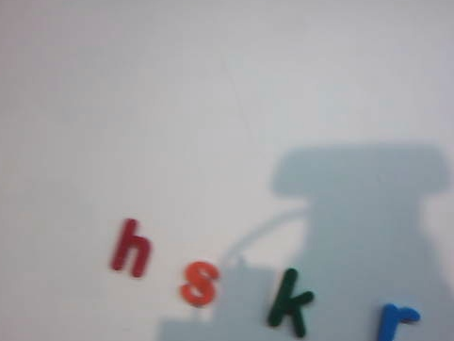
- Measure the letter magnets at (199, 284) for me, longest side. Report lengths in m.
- Tip to tip, the letter magnets at (199, 284) measures about 0.026 meters.
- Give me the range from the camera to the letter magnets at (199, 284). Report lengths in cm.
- In this image, the depth of the letter magnets at (199, 284) is roughly 24.1 centimeters.
